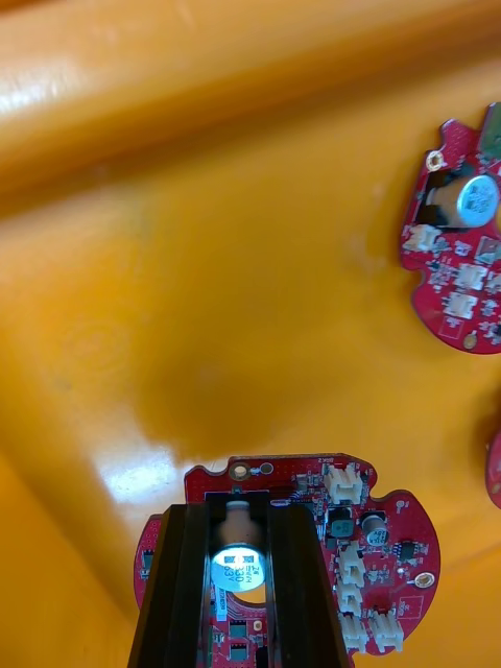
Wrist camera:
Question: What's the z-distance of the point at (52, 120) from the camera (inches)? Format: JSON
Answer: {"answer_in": 4.5}

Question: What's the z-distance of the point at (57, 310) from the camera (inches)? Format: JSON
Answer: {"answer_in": 5.3}

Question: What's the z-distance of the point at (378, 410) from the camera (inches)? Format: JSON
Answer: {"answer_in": 7.1}

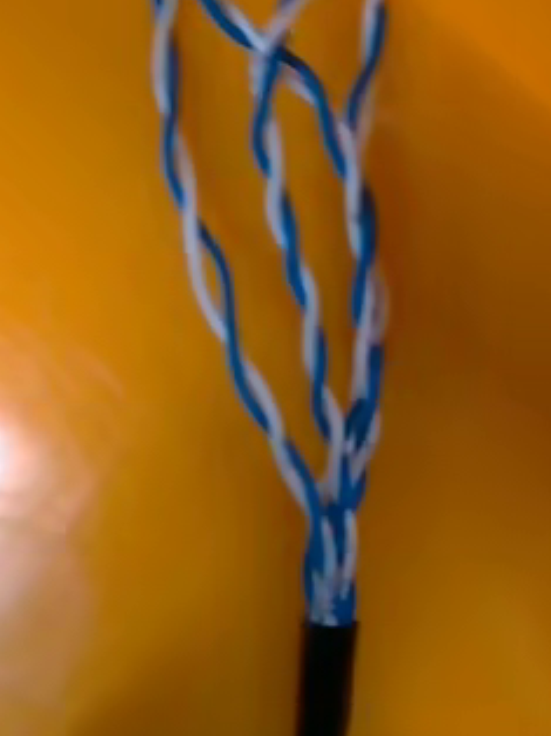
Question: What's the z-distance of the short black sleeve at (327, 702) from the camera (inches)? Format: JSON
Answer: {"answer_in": 3.9}

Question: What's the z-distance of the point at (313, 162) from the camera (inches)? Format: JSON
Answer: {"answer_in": 3.5}

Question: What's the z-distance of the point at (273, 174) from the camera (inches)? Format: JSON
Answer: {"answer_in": 3.3}

